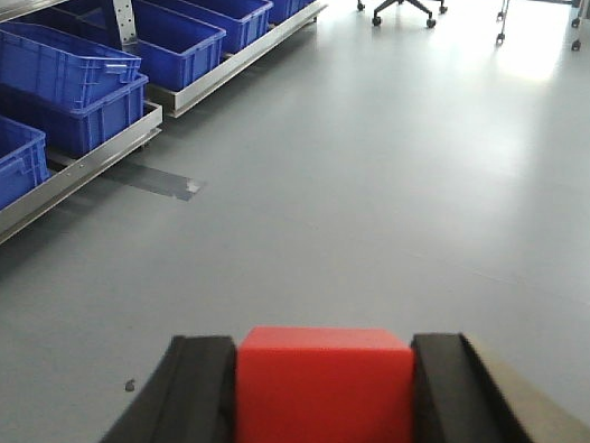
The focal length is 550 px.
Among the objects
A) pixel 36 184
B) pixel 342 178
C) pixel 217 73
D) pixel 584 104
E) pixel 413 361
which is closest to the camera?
pixel 413 361

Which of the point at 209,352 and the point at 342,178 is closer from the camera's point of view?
the point at 209,352

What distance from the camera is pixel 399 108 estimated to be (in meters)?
2.594

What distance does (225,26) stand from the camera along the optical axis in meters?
2.469

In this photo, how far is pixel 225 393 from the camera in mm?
99

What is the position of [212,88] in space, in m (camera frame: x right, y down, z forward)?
(-0.356, -0.575, 2.402)

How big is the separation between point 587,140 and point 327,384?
8.419 feet

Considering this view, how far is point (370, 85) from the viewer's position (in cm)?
281.8

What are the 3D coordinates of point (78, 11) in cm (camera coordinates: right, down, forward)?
(-91.6, -89.2, 241.0)

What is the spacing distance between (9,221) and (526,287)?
1.474 meters

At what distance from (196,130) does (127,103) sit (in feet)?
1.773

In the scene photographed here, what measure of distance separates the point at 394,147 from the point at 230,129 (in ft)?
2.350

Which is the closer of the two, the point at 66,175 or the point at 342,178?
the point at 66,175

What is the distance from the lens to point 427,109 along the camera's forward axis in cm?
258.1

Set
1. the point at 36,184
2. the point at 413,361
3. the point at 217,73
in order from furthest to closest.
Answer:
1. the point at 217,73
2. the point at 36,184
3. the point at 413,361

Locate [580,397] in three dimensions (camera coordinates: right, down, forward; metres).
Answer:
(0.671, 0.414, 1.281)

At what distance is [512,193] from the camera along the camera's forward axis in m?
1.994

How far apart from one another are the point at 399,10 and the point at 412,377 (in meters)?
4.126

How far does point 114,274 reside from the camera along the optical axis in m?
1.663

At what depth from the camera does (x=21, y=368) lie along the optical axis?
54.73 inches

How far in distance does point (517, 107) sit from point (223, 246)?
1.649 meters

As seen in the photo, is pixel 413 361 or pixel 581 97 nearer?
pixel 413 361

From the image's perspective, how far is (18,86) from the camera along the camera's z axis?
1740 millimetres
